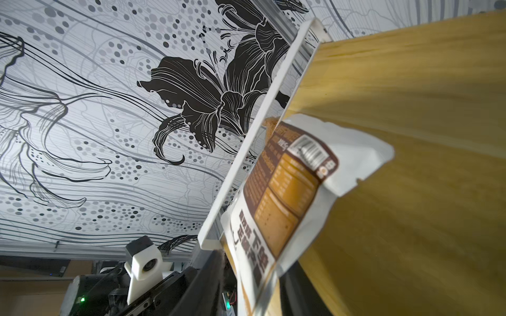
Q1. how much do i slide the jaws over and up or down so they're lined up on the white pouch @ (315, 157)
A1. right: 0.030 m, then up: 0.051 m

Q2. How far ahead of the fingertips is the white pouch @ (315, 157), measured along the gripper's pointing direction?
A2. 0.012 m

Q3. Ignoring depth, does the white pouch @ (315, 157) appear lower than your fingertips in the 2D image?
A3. no

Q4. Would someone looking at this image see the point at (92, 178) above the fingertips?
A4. yes

